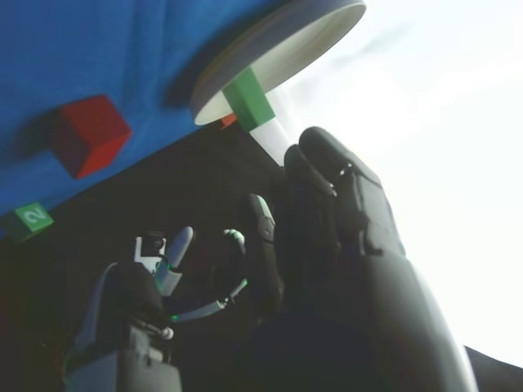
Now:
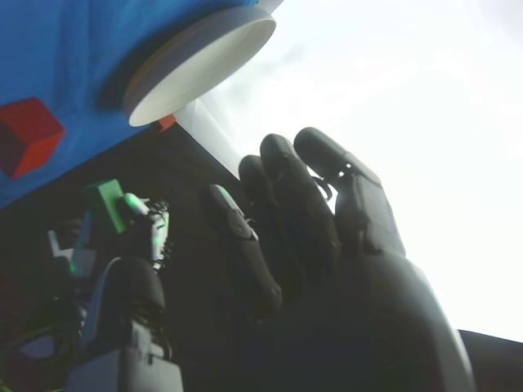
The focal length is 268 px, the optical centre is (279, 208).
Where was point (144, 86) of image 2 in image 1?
[215, 84]
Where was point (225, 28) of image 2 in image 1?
[312, 16]
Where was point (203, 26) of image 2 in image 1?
[287, 14]
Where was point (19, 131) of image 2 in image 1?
[84, 132]
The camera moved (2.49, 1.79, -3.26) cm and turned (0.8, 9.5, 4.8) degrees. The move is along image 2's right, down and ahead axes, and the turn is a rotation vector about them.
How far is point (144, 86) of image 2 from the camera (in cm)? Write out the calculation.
Same point in image 1: (215, 84)
Lens distortion: small
With the camera's turn undone = (215, 84) rotated by (-0.8, -9.5, -4.8) degrees = (155, 89)
Disparity in x = 155 - 144 = 11 px
Pixels from centre = 155 - 279 = -124 px
Depth = (focal length × move right - pixels from centre × move ahead) / disparity = (268 × 2.49 - (-124) × (-3.26)) / 11 = (667.32 - 404.24) / 11 = 263.08 / 11 = 23.9 cm
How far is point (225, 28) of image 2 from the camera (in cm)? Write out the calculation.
Same point in image 1: (312, 16)
Lens distortion: small
With the camera's turn undone = (312, 16) rotated by (-0.8, -9.5, -4.8) degrees = (252, 22)
Disparity in x = 252 - 225 = 27 px
Pixels from centre = 252 - 279 = -27 px
Depth = (focal length × move right - pixels from centre × move ahead) / disparity = (268 × 2.49 - (-27) × (-3.26)) / 27 = (667.32 - 88.02) / 27 = 579.3 / 27 = 21.5 cm
